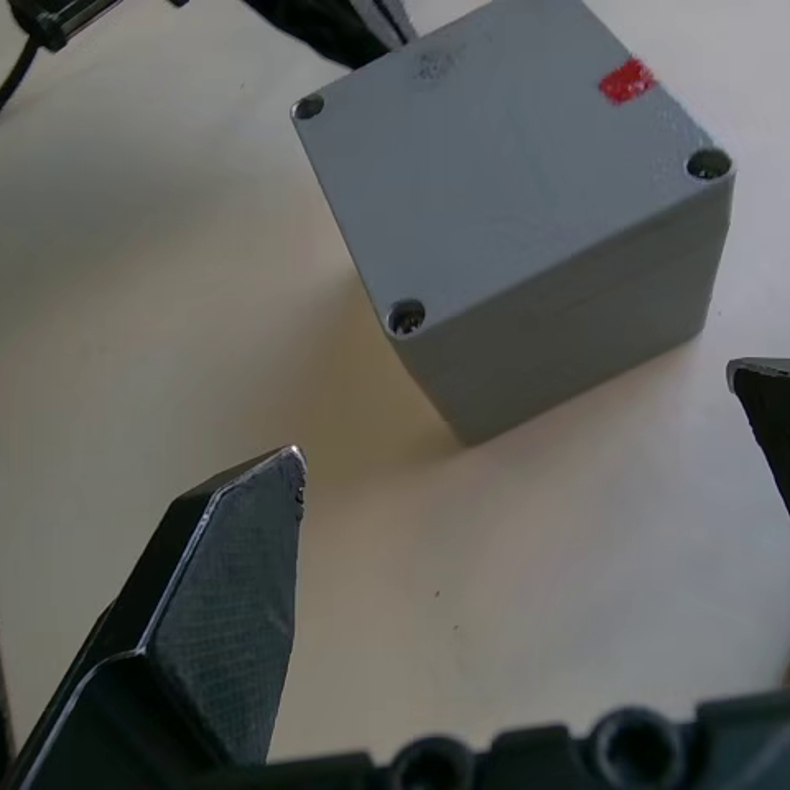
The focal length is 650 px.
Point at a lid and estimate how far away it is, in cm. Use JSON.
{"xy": [499, 157], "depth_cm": 13.6}
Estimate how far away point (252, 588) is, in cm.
7.9
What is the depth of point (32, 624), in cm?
18.1
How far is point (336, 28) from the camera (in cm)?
18.3
